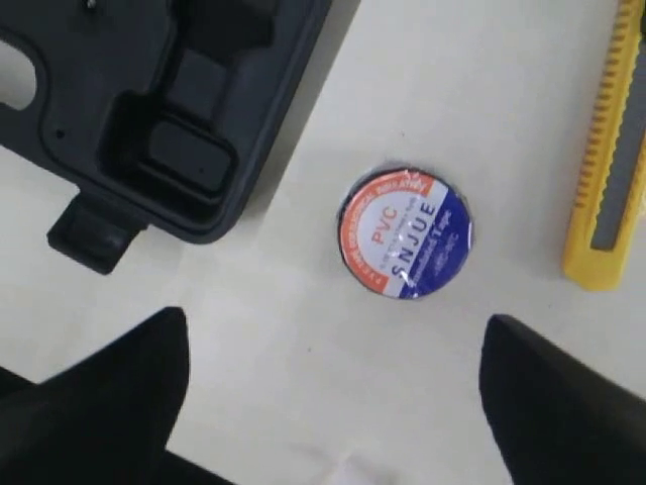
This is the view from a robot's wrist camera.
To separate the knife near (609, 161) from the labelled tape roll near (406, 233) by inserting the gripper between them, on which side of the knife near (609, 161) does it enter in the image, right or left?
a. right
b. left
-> b
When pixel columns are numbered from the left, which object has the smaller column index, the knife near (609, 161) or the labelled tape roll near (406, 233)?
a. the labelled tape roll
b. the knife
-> a
